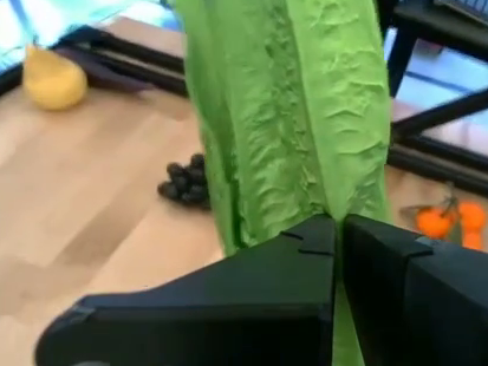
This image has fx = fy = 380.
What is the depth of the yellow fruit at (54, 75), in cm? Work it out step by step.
Actual size ≈ 7.7 cm
Edges: (45, 109), (60, 55)
Size in the image = sqrt((60 - 45)^2 + (109 - 55)^2) = 56 px
Distance = focal length * actual size / size in the image = 380 * 7.7 / 56 = 52.2 cm
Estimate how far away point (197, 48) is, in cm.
12.8
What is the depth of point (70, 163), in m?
0.50
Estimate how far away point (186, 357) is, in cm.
3.7
